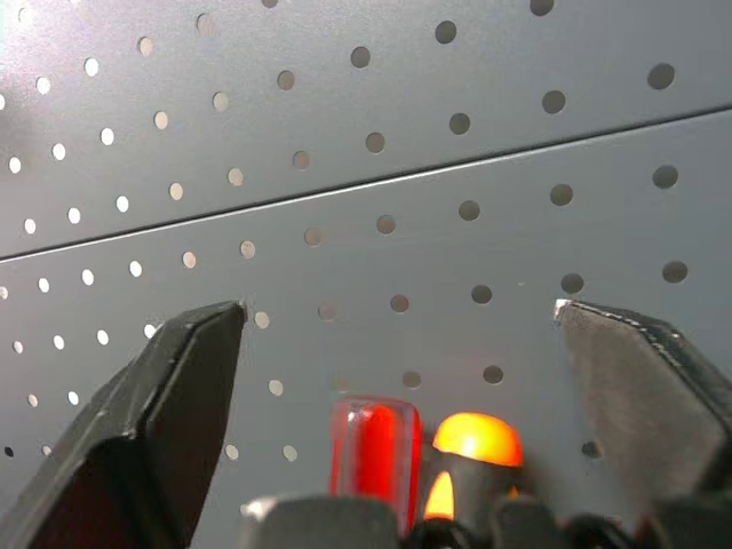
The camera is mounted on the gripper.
(1) Tell me: the spot at (392, 287) or the spot at (715, 402), which is nearer the camera?
Solution: The spot at (715, 402)
(2) I'd like the distance from the camera to the spot at (349, 141). I need it in millimetres.
Solution: 165 mm
(3) For the spot at (34, 484) and the spot at (689, 264), which is farther from the camera?
Solution: The spot at (689, 264)
